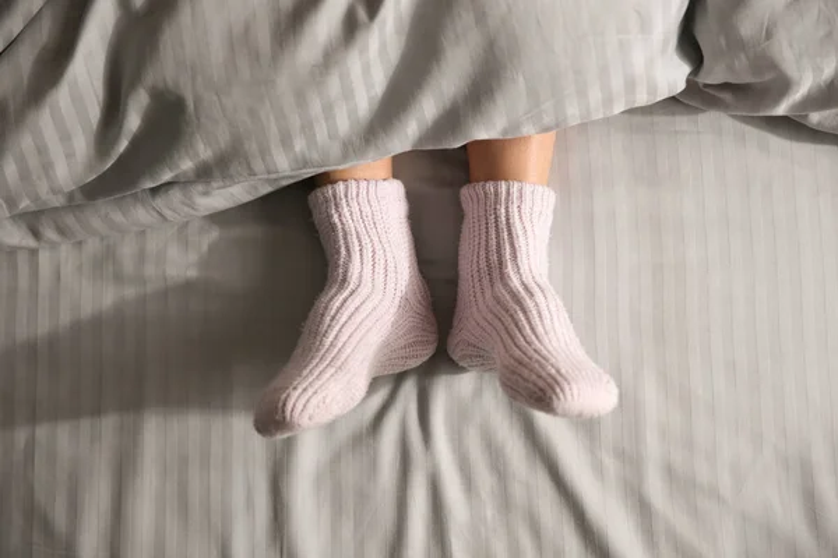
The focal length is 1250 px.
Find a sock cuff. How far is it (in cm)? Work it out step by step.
Location: (359, 194)
Edge pixels: (309, 197), (404, 193)
Size in the image = sqrt((404 - 309)**2 + (197 - 193)**2) = 95 px
True size ~ 8.7 cm
Distance from the camera = focal length * true size / size in the image = 1250 * 8.7 / 95 = 114.5 cm
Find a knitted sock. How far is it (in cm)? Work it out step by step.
Location: (355, 308)
Edge pixels: (313, 426), (397, 180)
Size in the image = sqrt((397 - 313)**2 + (426 - 180)**2) = 260 px
True size ~ 23.1 cm
Distance from the camera = focal length * true size / size in the image = 1250 * 23.1 / 260 = 111.1 cm
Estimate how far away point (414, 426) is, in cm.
115.1
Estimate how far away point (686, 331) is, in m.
1.166
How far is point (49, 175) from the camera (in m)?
1.066
